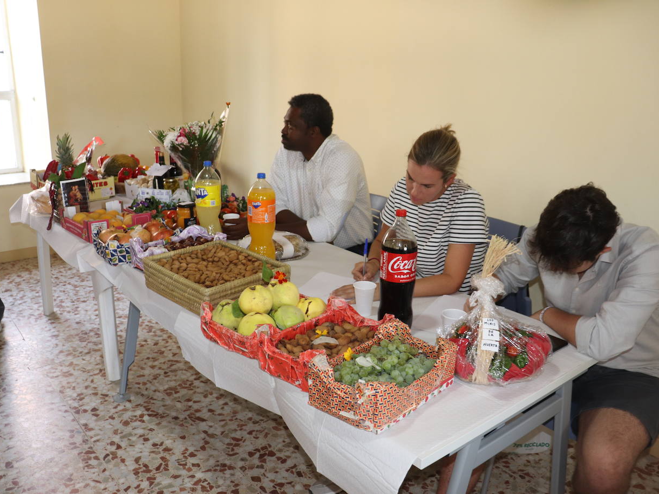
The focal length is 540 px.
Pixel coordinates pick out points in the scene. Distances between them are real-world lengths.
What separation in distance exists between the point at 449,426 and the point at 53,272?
3.63 m

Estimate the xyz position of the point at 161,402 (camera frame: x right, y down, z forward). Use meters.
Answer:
(-0.77, 0.71, 2.48)

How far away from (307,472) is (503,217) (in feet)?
4.90

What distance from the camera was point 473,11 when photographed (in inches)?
102

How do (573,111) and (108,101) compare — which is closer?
(573,111)

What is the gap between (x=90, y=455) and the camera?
212 cm

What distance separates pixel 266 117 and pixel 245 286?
2528 millimetres

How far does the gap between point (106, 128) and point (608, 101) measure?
144 inches

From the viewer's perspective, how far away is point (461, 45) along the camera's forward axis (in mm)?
2685

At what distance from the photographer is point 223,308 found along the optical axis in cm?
151

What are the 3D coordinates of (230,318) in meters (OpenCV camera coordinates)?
(-0.27, 0.19, 1.47)

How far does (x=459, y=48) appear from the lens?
270 cm

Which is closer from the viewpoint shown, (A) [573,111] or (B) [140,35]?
(A) [573,111]

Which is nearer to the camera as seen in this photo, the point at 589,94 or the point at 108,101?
the point at 589,94

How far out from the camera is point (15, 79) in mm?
4275

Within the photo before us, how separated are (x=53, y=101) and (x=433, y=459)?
4057 millimetres

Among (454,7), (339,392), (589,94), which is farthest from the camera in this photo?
(454,7)

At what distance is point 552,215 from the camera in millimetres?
1571

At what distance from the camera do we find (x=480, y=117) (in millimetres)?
2656

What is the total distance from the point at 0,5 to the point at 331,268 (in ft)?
12.1

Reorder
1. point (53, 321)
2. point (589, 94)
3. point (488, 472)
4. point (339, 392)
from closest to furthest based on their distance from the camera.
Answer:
point (339, 392) → point (488, 472) → point (589, 94) → point (53, 321)

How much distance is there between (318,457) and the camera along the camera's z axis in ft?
3.92

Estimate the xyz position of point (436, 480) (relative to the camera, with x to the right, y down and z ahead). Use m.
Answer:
(0.40, 0.88, 2.03)
